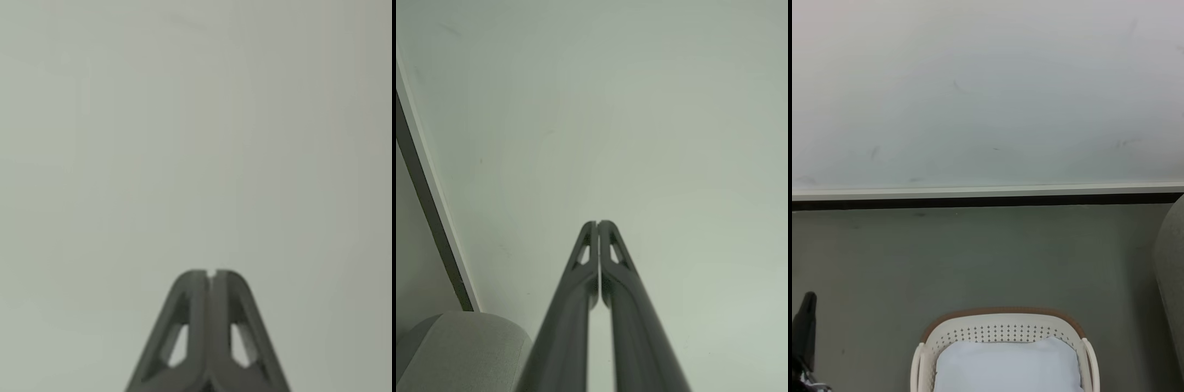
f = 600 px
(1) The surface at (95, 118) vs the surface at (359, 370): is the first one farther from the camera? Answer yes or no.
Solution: No
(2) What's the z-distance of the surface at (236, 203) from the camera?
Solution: I'd estimate 68.7 centimeters.
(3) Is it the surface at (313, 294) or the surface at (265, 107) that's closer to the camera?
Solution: The surface at (265, 107) is closer.
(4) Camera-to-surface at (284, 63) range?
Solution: The depth is 62.3 centimeters.
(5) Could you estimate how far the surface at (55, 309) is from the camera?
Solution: Maybe 73.4 centimeters.
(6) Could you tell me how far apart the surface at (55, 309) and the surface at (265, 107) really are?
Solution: roughly 35.3 centimeters
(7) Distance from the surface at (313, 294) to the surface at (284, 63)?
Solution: Looks like 29.2 centimeters.
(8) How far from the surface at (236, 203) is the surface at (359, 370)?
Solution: Just about 31.1 centimeters.
